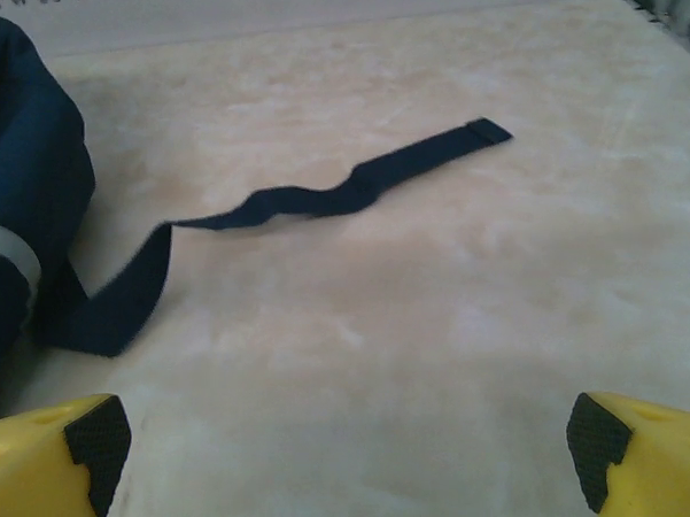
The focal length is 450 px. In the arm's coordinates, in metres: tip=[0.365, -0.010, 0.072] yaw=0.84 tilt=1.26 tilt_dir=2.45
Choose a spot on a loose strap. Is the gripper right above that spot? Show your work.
Loose strap: at (359, 190)
Spot straight below the gripper: (373, 509)
Error right in the image ≈ 0.001 m
Error up in the image ≈ 0.146 m
Image right, in the arm's axes = (cos(yaw), sin(yaw)) = (cos(0.84), sin(0.84)) = (0.667, 0.745)
Image up, in the arm's axes = (-sin(yaw), cos(yaw)) = (-0.745, 0.667)
Move = error right × image right + error up × image up = 0.001 × (0.667, 0.745) + 0.146 × (-0.745, 0.667) = (-0.108, 0.098) m
Goal = tip + move = (0.365, -0.010) + (-0.108, 0.098) = (0.257, 0.088) m
Length of the move = √((-0.108)² + 0.098²) = 0.146 m
Lined up (within 0.02 m)? 0.146 ≥ 0.02, so no
